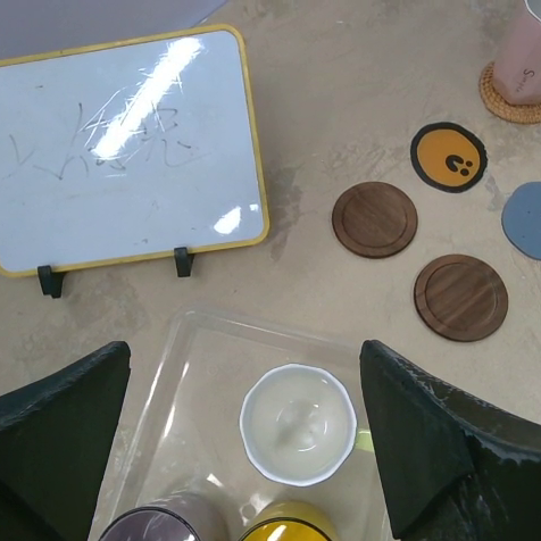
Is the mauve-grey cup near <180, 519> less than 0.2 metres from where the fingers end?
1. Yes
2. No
2
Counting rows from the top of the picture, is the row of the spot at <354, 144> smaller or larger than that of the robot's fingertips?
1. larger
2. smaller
2
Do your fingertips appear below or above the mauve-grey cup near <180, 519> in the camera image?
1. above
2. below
1
